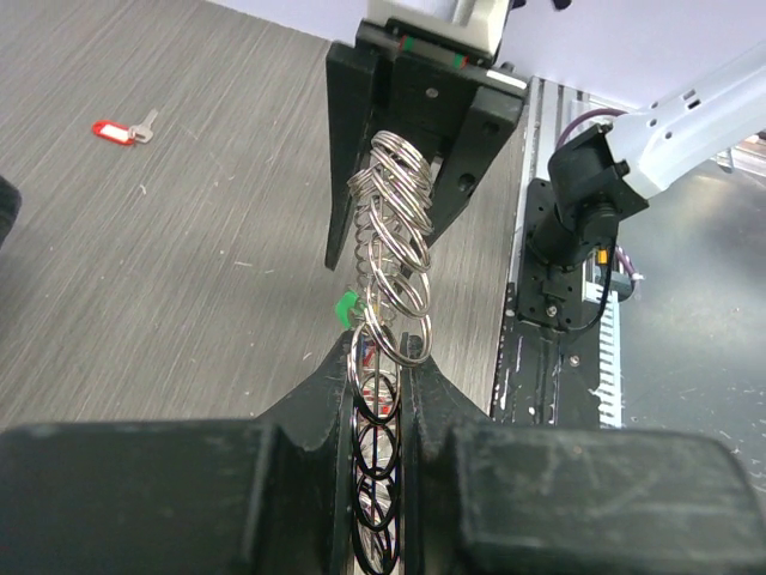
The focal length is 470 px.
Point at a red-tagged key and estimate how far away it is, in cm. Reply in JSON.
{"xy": [108, 131], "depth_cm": 50.8}
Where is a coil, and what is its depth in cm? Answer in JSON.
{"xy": [391, 191], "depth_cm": 11.8}
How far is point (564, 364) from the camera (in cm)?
47.1
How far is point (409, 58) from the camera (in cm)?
20.0
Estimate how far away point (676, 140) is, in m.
0.369
